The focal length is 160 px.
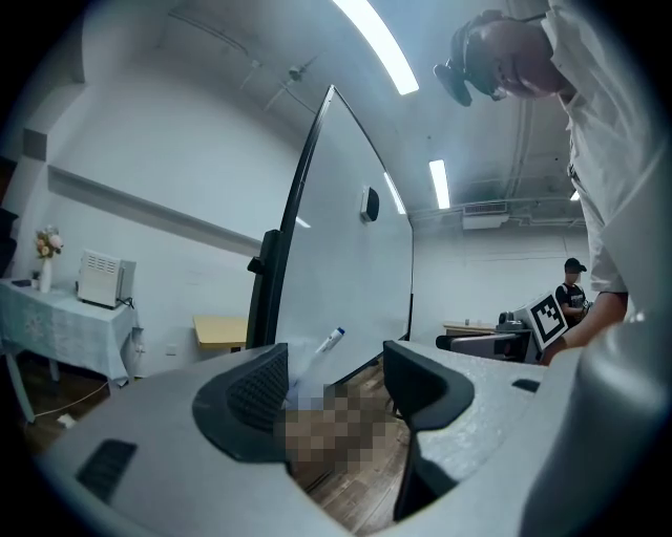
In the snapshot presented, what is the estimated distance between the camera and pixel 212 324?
0.95m

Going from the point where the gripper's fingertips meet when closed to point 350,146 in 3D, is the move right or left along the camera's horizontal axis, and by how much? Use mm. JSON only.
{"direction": "right", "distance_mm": 32}

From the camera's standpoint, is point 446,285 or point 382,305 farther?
point 446,285

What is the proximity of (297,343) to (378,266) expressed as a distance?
0.43 m

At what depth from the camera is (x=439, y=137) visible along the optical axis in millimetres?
1726

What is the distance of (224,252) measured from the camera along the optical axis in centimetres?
128.9

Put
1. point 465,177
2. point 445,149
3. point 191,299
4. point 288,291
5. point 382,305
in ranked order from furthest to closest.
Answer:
point 465,177 > point 445,149 > point 191,299 > point 382,305 > point 288,291

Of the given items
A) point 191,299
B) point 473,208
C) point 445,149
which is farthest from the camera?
point 473,208

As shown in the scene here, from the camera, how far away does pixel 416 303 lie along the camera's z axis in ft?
12.03

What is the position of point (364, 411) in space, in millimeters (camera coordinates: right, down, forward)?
(254, 1345, 1165)

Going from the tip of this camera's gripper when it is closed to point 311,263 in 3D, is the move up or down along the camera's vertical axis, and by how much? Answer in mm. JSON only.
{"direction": "up", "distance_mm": 60}

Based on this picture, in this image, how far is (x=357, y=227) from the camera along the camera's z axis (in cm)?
46.0

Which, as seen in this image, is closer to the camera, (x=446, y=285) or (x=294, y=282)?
(x=294, y=282)

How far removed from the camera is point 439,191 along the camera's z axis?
2162 mm

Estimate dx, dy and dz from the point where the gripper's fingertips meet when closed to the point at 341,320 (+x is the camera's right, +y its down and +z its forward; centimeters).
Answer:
(0.3, 7.9, 27.3)

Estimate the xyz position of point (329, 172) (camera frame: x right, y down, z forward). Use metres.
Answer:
(-0.020, -0.226, 0.346)

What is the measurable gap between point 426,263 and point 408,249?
10.080 feet

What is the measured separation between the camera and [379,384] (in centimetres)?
171.9

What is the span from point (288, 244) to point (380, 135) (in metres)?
2.64

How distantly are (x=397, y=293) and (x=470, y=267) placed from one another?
357.4 cm

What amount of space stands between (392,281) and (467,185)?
130.36 inches

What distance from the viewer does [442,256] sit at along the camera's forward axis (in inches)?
139.47

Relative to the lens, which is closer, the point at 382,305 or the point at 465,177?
the point at 382,305

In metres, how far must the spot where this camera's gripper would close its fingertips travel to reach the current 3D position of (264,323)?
0.15

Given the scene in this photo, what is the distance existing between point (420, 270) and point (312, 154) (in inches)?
162.55

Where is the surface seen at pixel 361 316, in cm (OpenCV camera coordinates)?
(7.4, 15.1, 47.4)

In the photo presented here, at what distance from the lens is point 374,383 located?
1.75 meters
